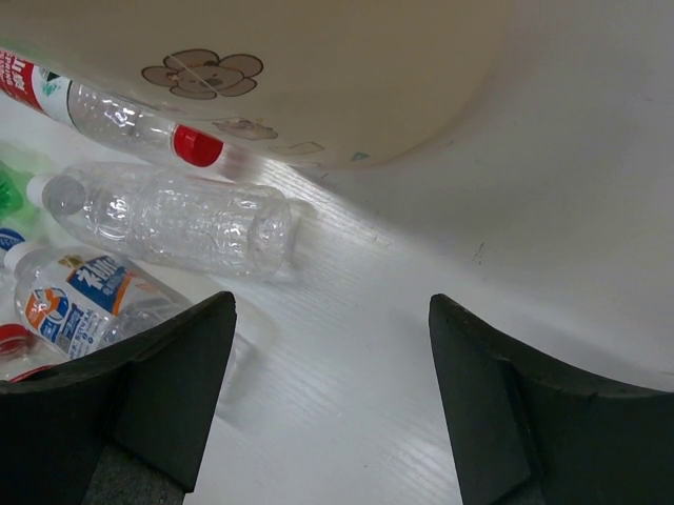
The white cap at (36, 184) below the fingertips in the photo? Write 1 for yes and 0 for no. 0.
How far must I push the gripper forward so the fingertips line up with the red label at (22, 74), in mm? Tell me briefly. 204 mm or so.
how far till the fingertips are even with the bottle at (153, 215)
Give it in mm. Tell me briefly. Close to 135 mm.
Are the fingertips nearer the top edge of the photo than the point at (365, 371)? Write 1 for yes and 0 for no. 1.
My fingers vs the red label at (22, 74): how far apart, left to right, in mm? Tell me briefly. Just about 230 mm left.
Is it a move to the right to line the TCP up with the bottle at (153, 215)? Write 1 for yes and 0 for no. 0
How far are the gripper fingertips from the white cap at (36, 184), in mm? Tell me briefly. About 288 mm from the white cap at (36, 184).
